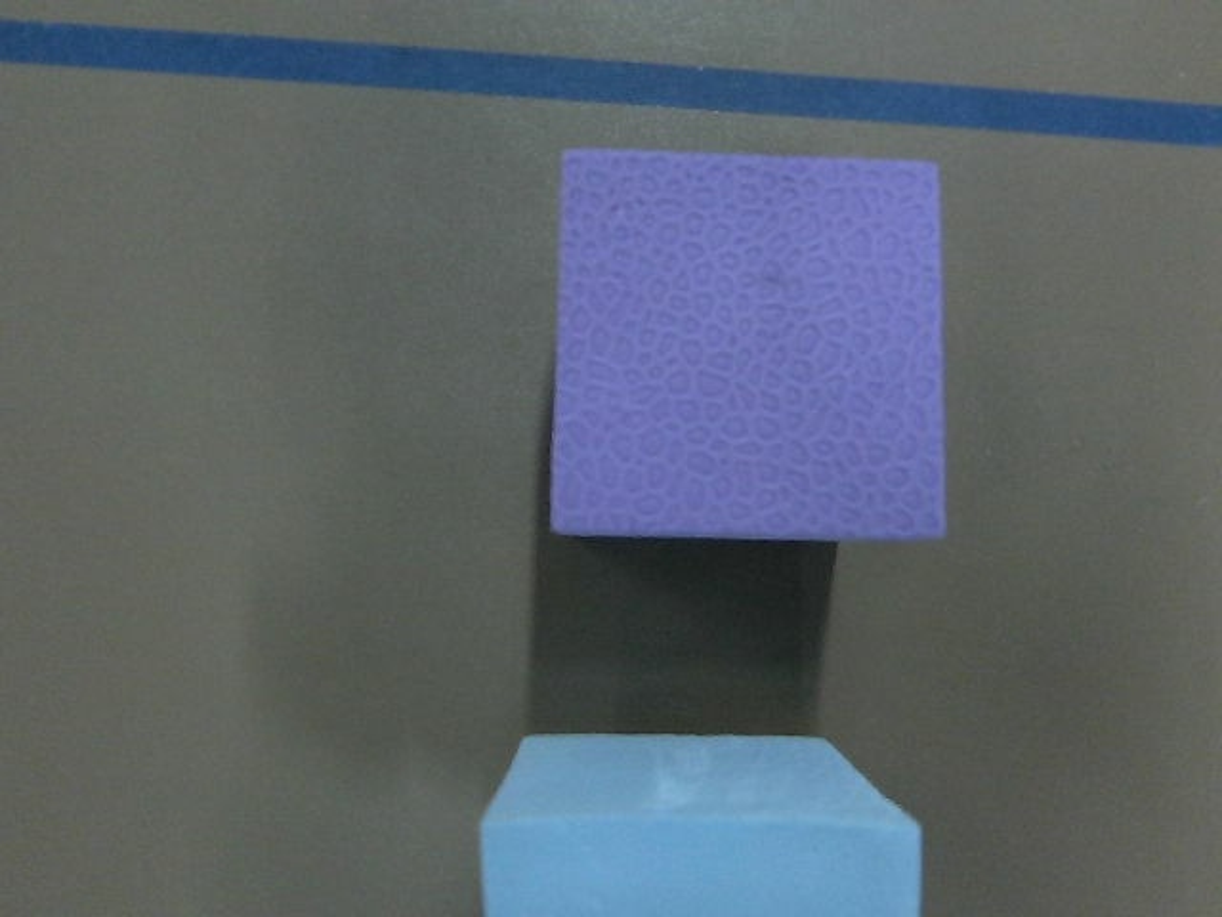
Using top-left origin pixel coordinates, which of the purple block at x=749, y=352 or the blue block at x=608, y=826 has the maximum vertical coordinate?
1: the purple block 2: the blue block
2: the blue block
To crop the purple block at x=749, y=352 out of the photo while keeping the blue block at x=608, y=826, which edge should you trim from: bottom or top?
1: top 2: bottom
1: top
